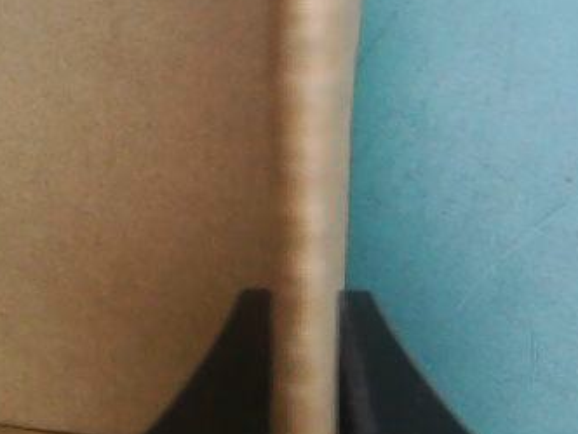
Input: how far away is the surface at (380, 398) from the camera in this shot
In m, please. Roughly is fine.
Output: The surface at (380, 398) sits about 0.09 meters away.
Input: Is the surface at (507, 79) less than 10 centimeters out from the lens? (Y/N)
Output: N
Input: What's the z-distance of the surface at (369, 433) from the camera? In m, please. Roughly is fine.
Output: The camera is 0.09 meters from the surface at (369, 433).
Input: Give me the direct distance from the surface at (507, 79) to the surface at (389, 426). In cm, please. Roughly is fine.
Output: It's about 23 centimeters.
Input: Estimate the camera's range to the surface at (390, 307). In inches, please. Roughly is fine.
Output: 12 inches, roughly.
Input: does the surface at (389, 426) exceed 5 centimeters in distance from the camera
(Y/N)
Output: Y
